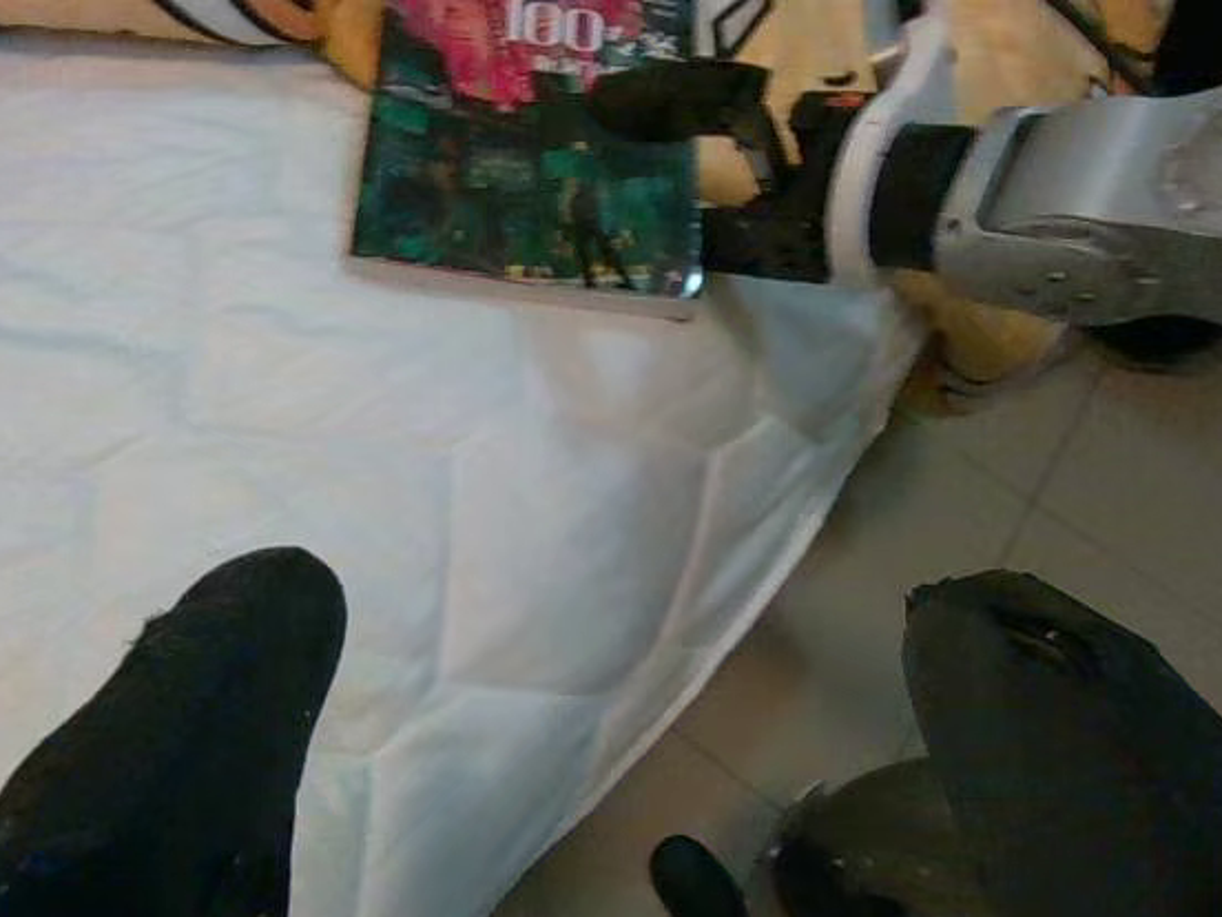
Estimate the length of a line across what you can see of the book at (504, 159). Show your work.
Actual span: about 13.6 cm
Opposite edges: (364, 159), (696, 159)
Span in pixels = 696 - 364 = 332 px
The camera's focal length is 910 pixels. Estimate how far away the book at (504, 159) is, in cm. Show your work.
Distance = focal length * actual span / span in pixels = 910 * 13.6 / 332 = 37.3 cm
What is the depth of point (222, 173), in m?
0.355
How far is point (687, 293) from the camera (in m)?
0.361
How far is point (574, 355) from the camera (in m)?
0.354
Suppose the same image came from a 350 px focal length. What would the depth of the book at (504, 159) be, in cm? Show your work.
Distance = focal length * actual span / span in pixels = 350 * 13.6 / 332 = 14.3 cm
